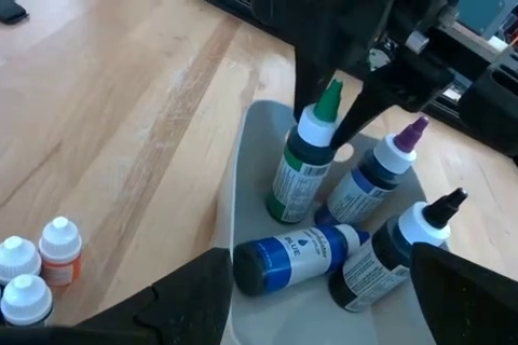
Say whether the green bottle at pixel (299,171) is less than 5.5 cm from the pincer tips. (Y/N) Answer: N.
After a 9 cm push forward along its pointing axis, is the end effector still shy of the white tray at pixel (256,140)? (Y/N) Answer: Y.
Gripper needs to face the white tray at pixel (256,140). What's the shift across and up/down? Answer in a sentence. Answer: That's 3.5 cm to the left and 0.4 cm up.
